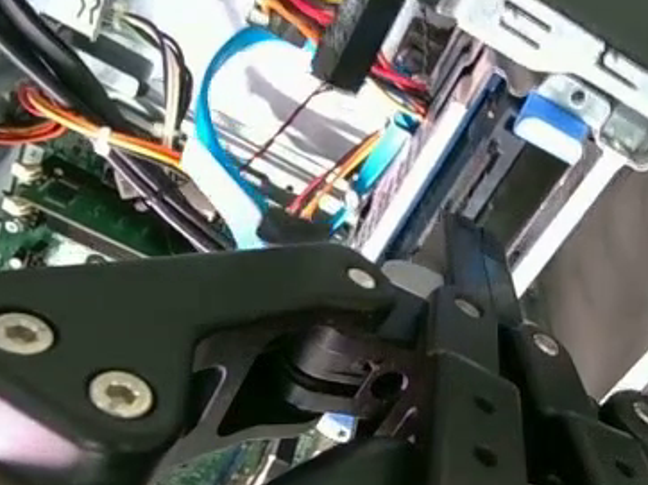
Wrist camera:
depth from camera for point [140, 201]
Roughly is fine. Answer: about 35 cm
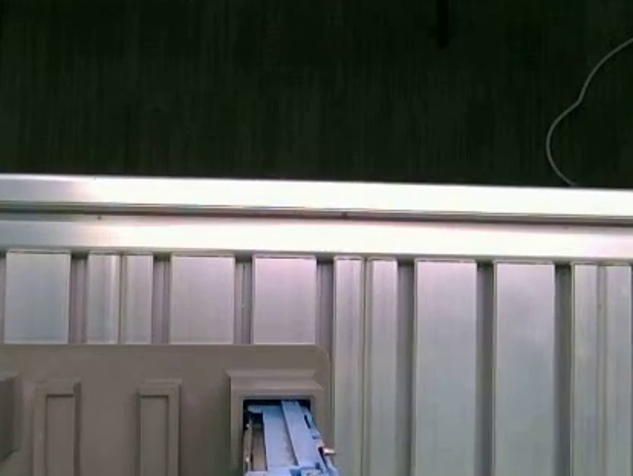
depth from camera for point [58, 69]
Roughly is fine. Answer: about 108 cm
